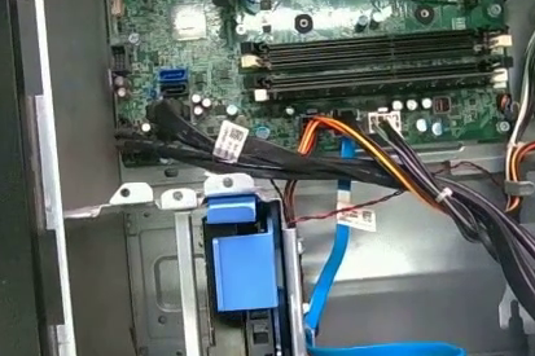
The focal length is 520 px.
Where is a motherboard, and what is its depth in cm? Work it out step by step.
Pixel: (271, 4)
Endpoints: (108, 9), (504, 9)
Apparent span = 504 − 108 = 396 px
True span ≈ 24.5 cm
Distance = focal length × true span / apparent span = 520 × 24.5 / 396 = 32.2 cm
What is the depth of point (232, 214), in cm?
17.5
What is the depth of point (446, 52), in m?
0.310
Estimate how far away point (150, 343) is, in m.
0.334
